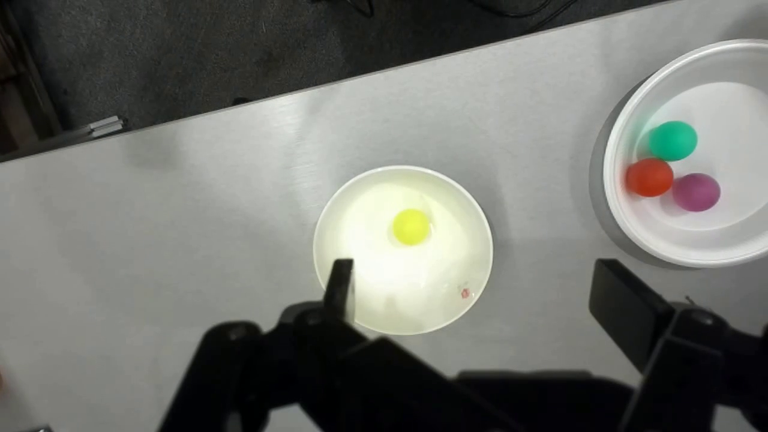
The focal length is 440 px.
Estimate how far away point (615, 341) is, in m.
0.143
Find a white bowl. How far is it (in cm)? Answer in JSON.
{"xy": [420, 282], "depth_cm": 49.3}
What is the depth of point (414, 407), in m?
0.079
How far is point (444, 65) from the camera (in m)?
0.452
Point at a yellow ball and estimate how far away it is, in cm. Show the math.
Position in the image: (411, 221)
Endpoints: (393, 227), (429, 227)
Size in the image = 429 - 393 = 36 px
Real size ≈ 3.8 cm
Depth = focal length · real size / size in the image = 440 · 3.8 / 36 = 46.4 cm
